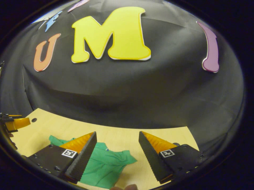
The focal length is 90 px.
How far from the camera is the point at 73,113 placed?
44.2 centimetres

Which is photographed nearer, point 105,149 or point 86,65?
point 105,149

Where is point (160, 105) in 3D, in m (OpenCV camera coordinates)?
(0.143, 0.047, 0.339)

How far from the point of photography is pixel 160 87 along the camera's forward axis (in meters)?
0.301

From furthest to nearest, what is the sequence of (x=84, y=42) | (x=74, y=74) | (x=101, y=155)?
(x=74, y=74)
(x=84, y=42)
(x=101, y=155)

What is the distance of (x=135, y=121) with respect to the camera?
0.401 metres

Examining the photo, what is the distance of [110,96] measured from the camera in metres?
0.347

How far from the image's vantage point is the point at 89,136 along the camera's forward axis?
0.362 feet

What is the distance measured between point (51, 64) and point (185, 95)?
70.0 cm

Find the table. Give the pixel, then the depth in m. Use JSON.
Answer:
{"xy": [117, 131], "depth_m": 0.357}

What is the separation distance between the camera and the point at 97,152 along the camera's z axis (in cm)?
23.0

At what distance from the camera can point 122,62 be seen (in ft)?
0.908

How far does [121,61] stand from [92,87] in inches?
6.88

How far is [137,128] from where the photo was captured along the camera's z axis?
385 millimetres

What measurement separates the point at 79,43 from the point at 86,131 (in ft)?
1.508

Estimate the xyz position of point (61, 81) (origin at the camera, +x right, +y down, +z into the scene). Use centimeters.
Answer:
(-33.9, -8.4, 34.3)

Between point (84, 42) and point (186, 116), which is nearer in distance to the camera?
point (84, 42)

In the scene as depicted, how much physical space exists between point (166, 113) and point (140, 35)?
0.380m
